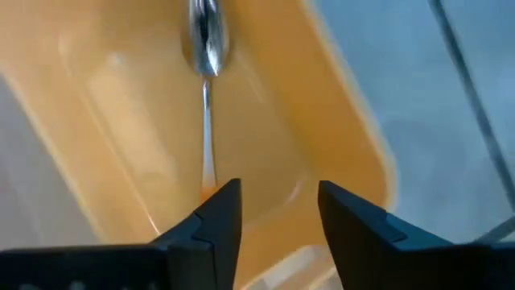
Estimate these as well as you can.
how far ahead of the gripper tips is the orange-handled spoon at (208,96) along its axis
I need it in mm. Number only.
94
what in-plane offset gets the end effector aligned with the orange-handled spoon at (208,96) in the wrist cam view
I need it in mm. Number only. Positive means right and down.
(-50, -23)
